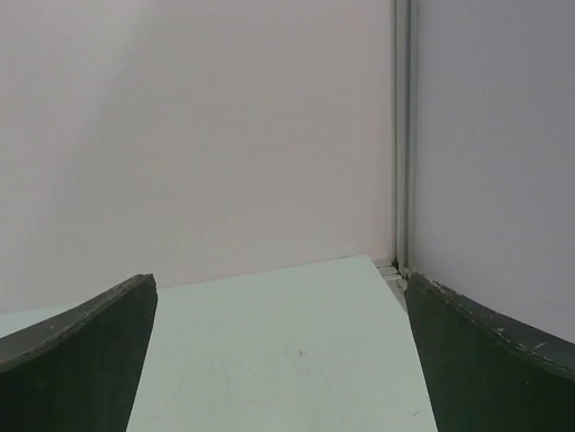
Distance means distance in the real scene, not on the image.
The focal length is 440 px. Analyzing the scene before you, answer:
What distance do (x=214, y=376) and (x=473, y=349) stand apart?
0.533 metres

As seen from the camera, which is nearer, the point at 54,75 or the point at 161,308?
the point at 54,75

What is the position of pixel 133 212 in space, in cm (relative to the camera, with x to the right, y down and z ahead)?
(-25.8, -0.5, 72.8)

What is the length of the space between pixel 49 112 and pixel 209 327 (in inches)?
15.88

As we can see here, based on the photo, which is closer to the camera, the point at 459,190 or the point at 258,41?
the point at 459,190

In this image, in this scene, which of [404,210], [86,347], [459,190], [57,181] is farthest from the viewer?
[404,210]

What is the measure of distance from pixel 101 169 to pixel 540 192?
1.995 ft

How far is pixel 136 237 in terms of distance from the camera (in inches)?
29.34

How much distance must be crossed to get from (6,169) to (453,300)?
74.2cm

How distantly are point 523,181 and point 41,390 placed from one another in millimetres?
486

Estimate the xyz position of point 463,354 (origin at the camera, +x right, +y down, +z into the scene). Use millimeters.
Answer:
(42, 33, 102)

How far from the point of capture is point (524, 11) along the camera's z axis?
429 millimetres

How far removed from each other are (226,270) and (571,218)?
554mm

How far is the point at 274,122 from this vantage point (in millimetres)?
702

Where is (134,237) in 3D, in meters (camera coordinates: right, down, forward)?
(-0.263, 0.037, 0.745)

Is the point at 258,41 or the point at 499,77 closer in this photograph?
the point at 499,77

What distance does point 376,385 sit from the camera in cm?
53.5

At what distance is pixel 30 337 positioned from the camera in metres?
0.089

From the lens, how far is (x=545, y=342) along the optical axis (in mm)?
88

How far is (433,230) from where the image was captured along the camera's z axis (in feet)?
2.259

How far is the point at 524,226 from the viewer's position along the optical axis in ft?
1.530

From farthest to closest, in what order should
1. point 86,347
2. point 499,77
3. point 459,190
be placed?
point 459,190 → point 499,77 → point 86,347

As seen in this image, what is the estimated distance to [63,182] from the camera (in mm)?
691
